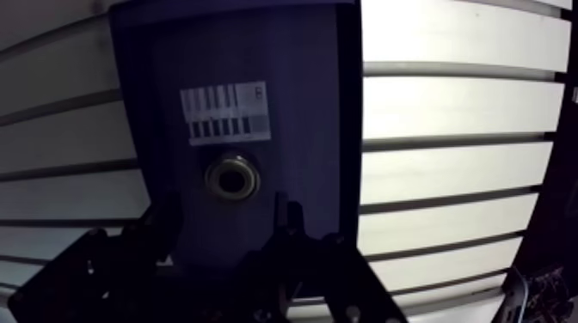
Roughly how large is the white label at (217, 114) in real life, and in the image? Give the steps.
Real span ≈ 5.0 cm
Endpoints: (184, 117), (267, 110)
Apparent span = √((267 − 184)² + (117 − 110)²) = 83 px
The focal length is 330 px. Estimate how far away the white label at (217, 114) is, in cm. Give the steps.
Depth = focal length × real span / apparent span = 330 × 5.0 / 83 = 19.9 cm
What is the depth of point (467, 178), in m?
0.220
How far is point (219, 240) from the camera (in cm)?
23.3
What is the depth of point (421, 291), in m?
0.280
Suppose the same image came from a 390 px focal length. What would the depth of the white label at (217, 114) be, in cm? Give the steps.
Depth = focal length × real span / apparent span = 390 × 5.0 / 83 = 23.5 cm
